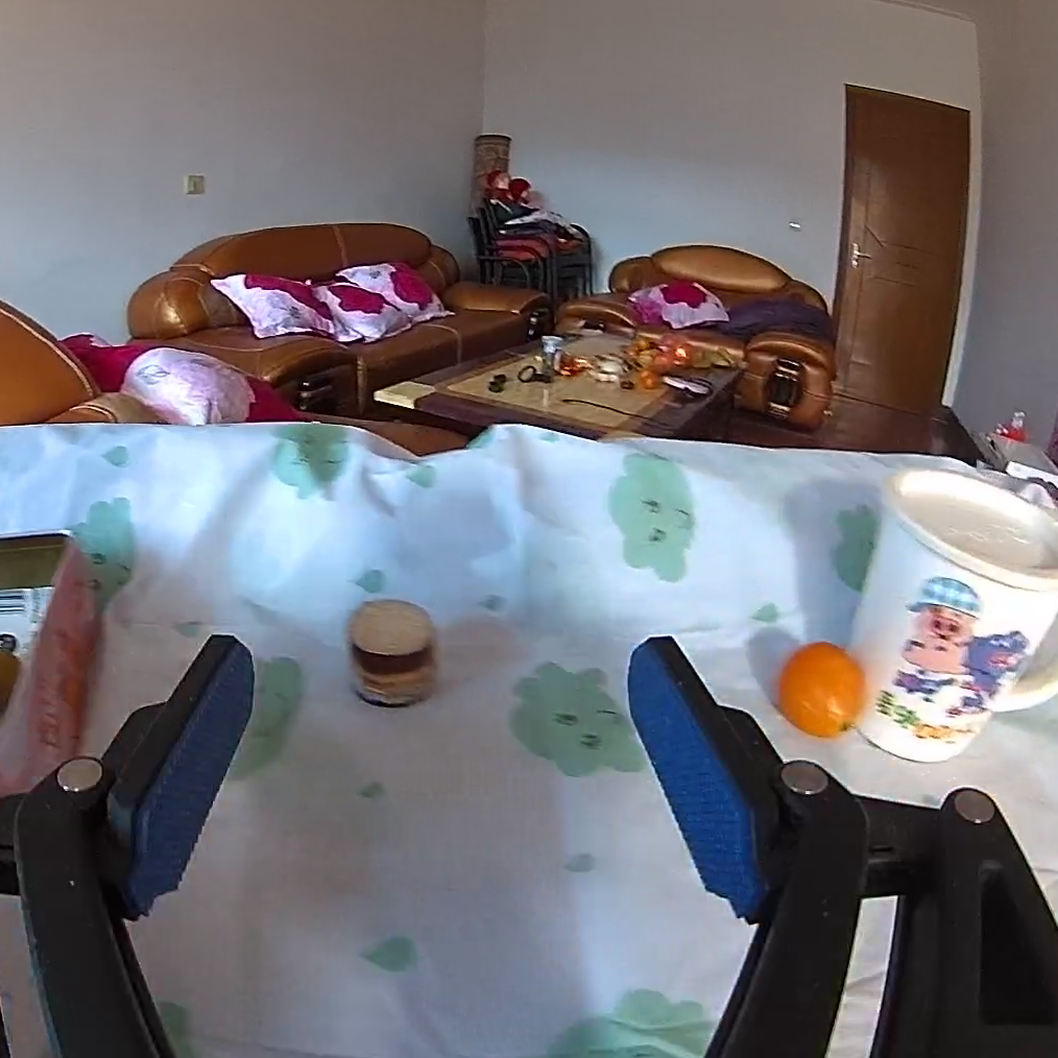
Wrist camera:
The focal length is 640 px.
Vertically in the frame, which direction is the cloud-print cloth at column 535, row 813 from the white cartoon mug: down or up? down
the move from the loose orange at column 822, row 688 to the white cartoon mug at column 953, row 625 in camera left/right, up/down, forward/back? right by 3.2 cm / up by 2.9 cm / back by 3.9 cm
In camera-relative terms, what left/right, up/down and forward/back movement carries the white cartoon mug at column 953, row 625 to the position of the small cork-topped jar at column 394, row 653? left by 19.7 cm / down by 1.3 cm / forward by 6.2 cm
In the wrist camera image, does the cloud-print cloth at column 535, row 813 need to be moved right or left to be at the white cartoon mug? right
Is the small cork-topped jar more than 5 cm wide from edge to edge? no
